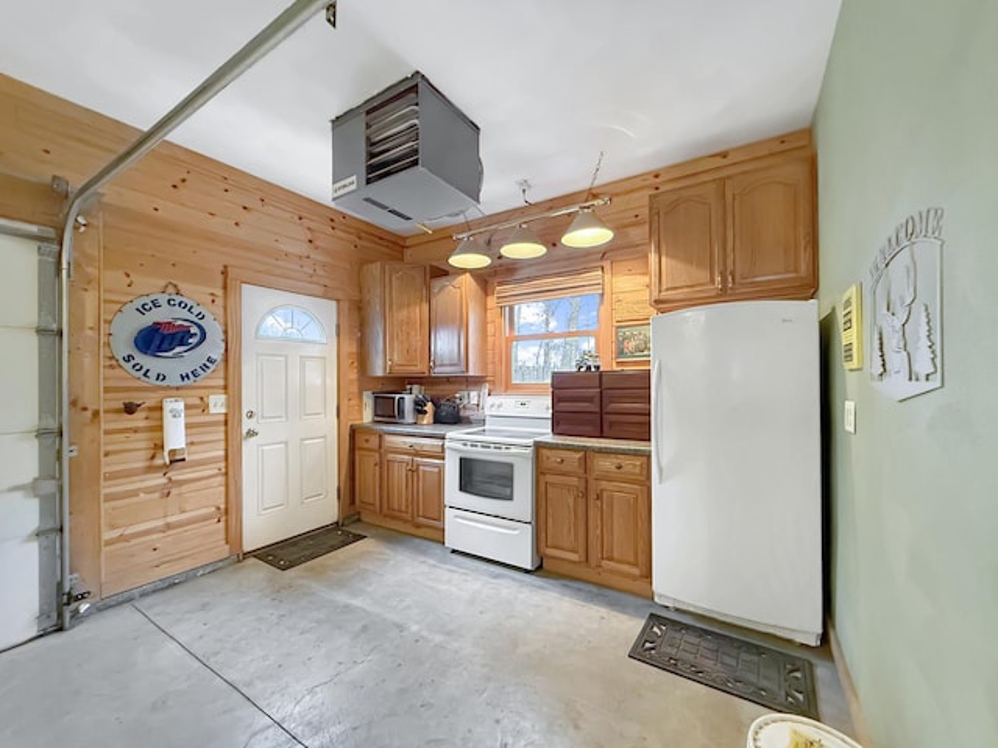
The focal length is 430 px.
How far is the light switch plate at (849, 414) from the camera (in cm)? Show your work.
Edge pixels: (849, 399), (849, 433)
Real size ≈ 13.8 cm
Size in pixels = 433 - 399 = 34 px
Distance = focal length × real size / size in pixels = 430 × 13.8 / 34 = 174.5 cm
